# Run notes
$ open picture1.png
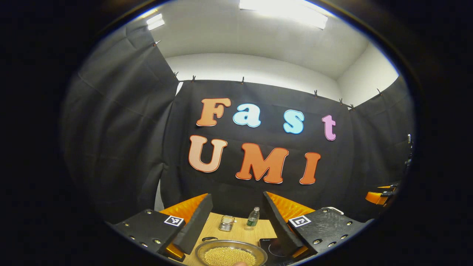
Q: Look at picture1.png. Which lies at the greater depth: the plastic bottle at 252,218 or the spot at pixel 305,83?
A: the spot at pixel 305,83
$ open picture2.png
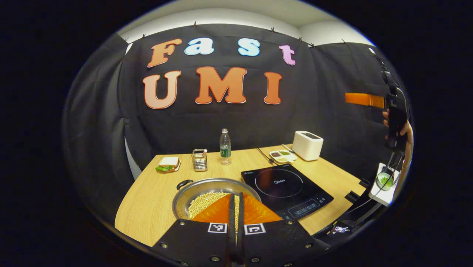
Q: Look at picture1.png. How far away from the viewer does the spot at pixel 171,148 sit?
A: 872 millimetres
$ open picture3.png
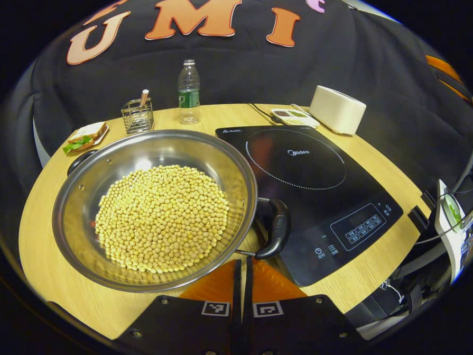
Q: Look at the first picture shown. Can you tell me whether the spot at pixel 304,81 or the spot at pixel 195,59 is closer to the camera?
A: the spot at pixel 304,81
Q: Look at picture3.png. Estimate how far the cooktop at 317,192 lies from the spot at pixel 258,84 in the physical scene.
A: 673 millimetres
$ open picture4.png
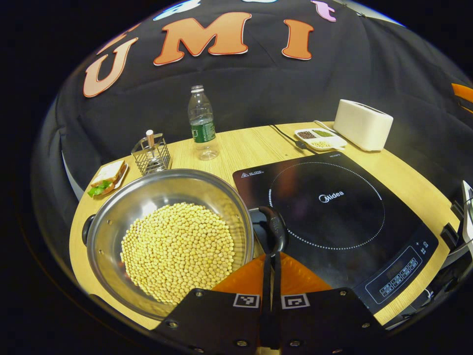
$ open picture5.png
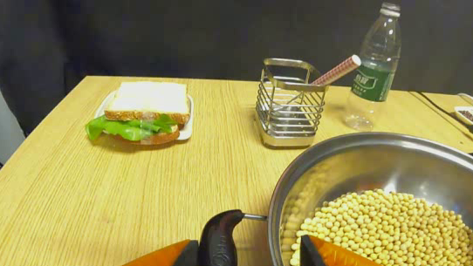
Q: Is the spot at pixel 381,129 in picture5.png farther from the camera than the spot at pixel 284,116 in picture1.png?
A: no
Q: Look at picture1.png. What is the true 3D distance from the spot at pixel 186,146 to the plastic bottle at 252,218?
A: 772 millimetres
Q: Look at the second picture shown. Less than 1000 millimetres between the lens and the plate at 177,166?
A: yes
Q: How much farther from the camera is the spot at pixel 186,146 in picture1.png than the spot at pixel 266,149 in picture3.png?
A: 619 millimetres
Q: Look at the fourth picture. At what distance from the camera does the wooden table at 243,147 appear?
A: 447 millimetres
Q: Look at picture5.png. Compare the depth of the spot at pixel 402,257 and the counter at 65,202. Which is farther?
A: the counter at 65,202
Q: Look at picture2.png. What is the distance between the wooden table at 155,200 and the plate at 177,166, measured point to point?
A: 278 millimetres
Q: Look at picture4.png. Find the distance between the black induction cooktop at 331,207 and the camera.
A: 188 millimetres
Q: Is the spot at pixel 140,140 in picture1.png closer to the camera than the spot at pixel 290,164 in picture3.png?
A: no
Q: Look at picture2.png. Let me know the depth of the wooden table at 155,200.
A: 316 millimetres
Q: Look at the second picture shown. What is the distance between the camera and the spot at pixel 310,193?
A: 320 millimetres
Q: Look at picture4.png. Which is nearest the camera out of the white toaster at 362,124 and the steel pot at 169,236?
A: the steel pot
